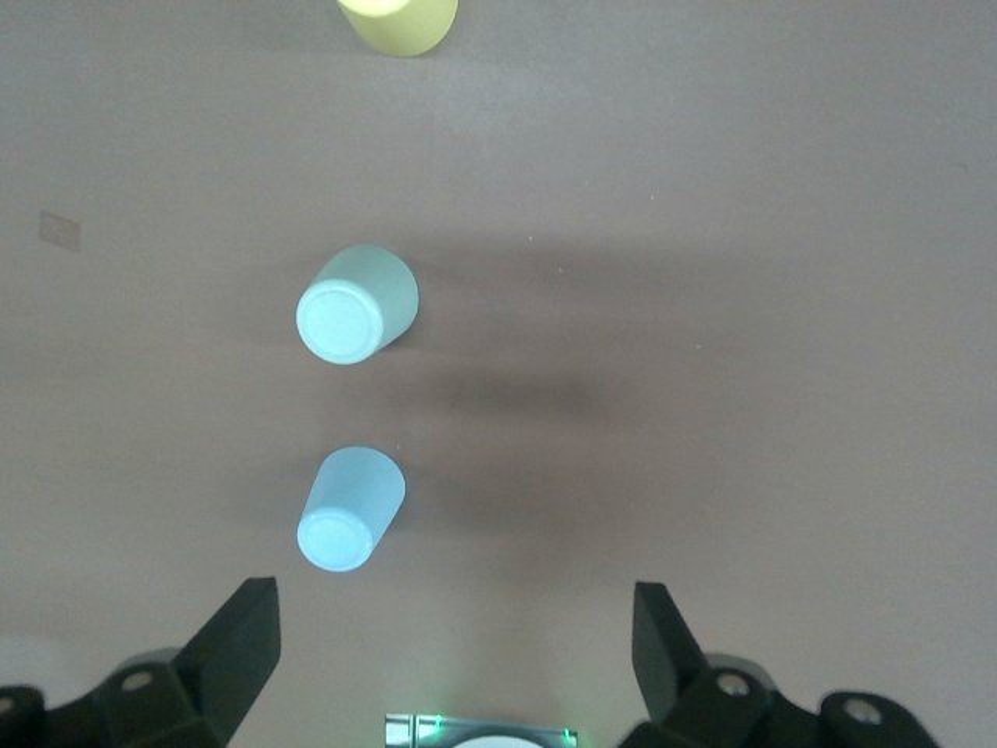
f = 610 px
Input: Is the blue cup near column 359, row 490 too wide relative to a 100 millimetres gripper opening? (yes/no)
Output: No
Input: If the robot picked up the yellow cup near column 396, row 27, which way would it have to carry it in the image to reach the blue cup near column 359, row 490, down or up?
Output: Down
